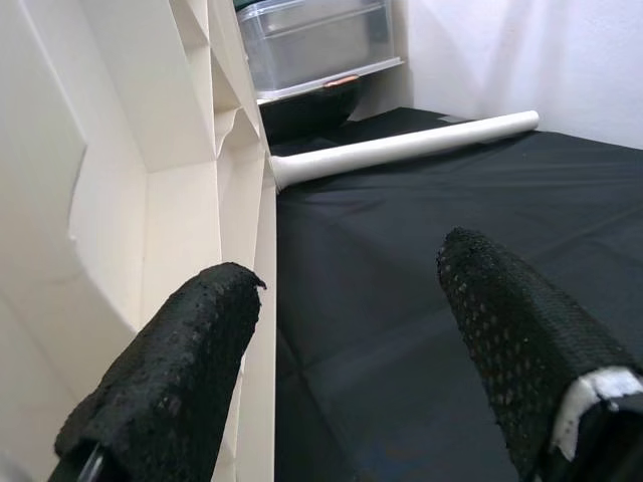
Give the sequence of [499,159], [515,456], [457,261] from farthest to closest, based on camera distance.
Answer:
[499,159], [457,261], [515,456]

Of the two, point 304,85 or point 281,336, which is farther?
point 304,85

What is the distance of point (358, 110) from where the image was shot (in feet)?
3.154

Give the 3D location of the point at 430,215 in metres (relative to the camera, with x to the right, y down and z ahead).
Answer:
(0.106, -0.027, 0.417)

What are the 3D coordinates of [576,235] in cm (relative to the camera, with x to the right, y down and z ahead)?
(20.4, -0.5, 33.4)

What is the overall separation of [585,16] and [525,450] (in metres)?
0.591

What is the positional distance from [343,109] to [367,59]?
10.2 cm

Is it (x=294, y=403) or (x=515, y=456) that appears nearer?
(x=515, y=456)

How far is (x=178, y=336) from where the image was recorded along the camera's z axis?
66 mm

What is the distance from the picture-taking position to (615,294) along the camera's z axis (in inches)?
10.51

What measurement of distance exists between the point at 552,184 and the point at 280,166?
322mm

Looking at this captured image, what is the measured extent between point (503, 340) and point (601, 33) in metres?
0.566

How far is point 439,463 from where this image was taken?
7.56 inches

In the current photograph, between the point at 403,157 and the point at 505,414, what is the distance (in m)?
0.522

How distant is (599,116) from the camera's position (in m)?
0.514

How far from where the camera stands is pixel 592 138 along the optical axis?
53.0cm

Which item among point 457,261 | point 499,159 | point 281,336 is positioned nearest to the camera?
point 457,261

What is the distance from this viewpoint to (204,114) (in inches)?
7.48

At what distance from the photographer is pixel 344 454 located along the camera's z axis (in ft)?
0.679

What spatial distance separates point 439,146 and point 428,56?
280 millimetres

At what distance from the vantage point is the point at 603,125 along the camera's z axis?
51.3cm

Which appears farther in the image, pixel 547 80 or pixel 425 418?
pixel 547 80

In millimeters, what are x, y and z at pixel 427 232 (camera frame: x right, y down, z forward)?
(95, -9, 388)
